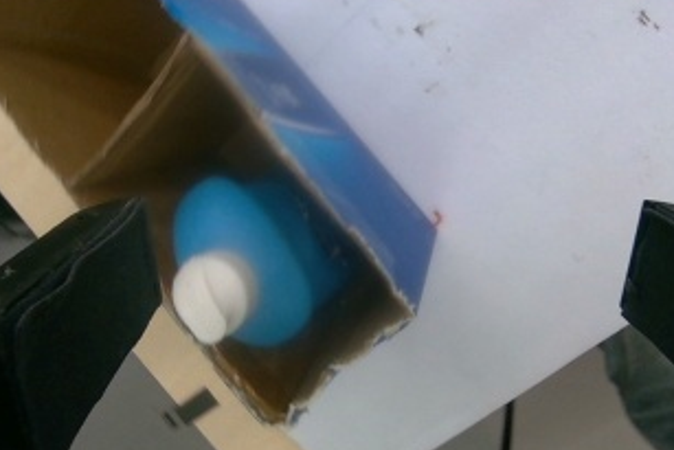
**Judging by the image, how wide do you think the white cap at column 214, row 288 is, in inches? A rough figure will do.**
1 inch

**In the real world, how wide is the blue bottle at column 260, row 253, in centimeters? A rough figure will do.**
8 centimeters

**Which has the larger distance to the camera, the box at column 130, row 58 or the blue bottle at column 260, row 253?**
The box

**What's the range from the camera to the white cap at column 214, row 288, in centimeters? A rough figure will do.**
18 centimeters

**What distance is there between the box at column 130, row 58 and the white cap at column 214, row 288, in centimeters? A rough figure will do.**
24 centimeters

